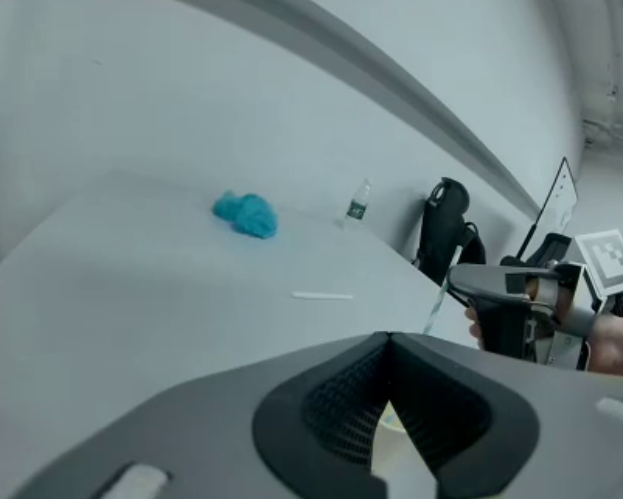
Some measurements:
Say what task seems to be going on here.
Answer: Someone seems to be using two grippers to handle a cup and a striped, straw-like stick.
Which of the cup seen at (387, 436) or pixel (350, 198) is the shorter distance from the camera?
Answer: the cup seen at (387, 436)
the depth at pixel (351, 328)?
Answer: 409 millimeters
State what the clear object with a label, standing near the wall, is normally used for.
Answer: Holding water or another drink.
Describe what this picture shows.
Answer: A wide-angle view past dark gripper jaws shows a white table with a crumpled blue plastic item, a clear bottle, a thin white stick and a cup partly hidden by the jaws, while a hand at the right works another gripper holding a striped stick.
